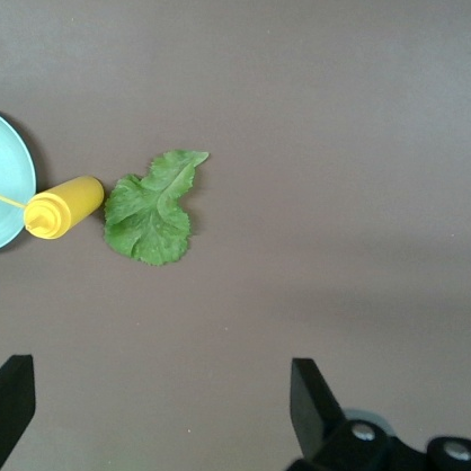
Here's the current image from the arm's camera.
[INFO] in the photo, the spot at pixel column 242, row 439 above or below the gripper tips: below
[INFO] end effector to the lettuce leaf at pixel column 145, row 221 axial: 15.8 in
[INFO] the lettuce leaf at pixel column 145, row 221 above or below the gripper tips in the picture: above
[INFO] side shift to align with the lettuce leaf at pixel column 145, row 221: 1.9 in to the left
